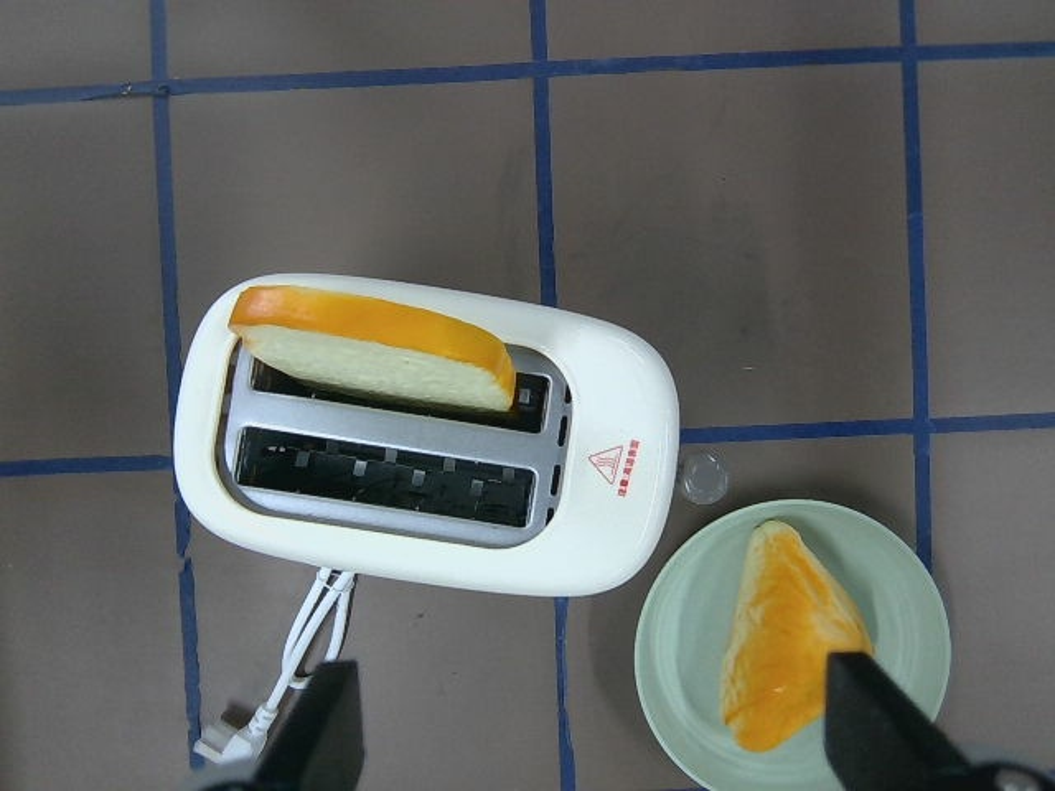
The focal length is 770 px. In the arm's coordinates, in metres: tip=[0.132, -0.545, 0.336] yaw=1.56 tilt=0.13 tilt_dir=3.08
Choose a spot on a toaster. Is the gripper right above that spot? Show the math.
Toaster: at (539, 498)
Going straight down, the gripper lands at: (558, 537)
Error right in the picture ≈ -0.007 m
Error up in the picture ≈ 0.017 m
Picture right, in the arm's axes = (cos(yaw), sin(yaw)) = (cos(1.56), sin(1.56)) = (0.011, 1.000)
Picture up, in the arm's axes = (-sin(yaw), cos(yaw)) = (-1.000, 0.011)
Move = error right × picture right + error up × picture up = -0.007 × (0.011, 1.000) + 0.017 × (-1.000, 0.011) = (-0.017, -0.007) m
New position = tip + move = (0.132, -0.545) + (-0.017, -0.007) = (0.115, -0.552) m
Length of the move = √((-0.017)² + (-0.007)²) = 0.018 m
Lined up (within 0.02 m)? 0.018 < 0.02, so yes
